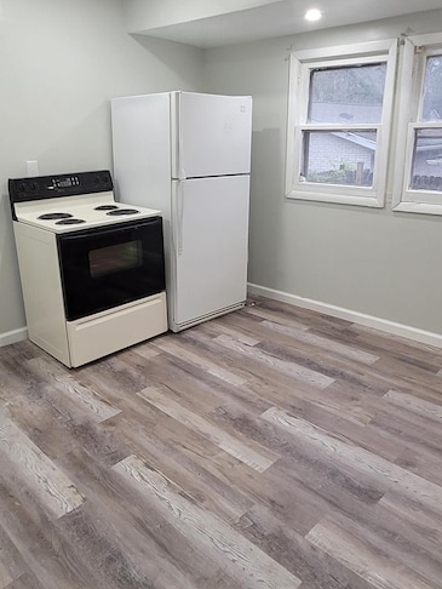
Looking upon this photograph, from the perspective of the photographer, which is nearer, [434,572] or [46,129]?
[434,572]

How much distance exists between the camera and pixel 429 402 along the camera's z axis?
2532 mm

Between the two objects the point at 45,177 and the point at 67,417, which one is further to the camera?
the point at 45,177

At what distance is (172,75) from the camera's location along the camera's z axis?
11.9 feet

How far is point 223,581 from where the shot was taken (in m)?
1.55

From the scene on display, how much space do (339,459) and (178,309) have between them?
156 cm

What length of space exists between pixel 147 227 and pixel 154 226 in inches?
2.4

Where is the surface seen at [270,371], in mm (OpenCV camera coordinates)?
(305, 471, 2821)

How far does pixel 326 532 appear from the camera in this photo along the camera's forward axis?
174 cm

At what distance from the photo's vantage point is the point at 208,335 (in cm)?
330

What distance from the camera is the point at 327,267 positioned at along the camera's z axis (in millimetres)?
3571

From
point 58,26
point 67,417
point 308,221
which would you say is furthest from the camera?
point 308,221

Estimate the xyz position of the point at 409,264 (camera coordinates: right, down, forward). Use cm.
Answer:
(132, -22, 313)

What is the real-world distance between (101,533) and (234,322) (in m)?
2.01

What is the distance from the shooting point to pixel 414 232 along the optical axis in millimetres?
3054

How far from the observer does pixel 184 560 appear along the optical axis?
161 cm

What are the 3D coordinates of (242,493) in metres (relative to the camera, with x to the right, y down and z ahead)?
(0.09, 0.82, 1.90)

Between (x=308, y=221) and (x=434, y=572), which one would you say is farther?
(x=308, y=221)

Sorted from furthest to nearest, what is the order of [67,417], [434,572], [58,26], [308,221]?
1. [308,221]
2. [58,26]
3. [67,417]
4. [434,572]

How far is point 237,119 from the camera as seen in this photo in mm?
3186

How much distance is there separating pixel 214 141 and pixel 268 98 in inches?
32.7

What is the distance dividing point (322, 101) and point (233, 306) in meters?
1.78

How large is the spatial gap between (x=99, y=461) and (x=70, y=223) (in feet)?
4.49
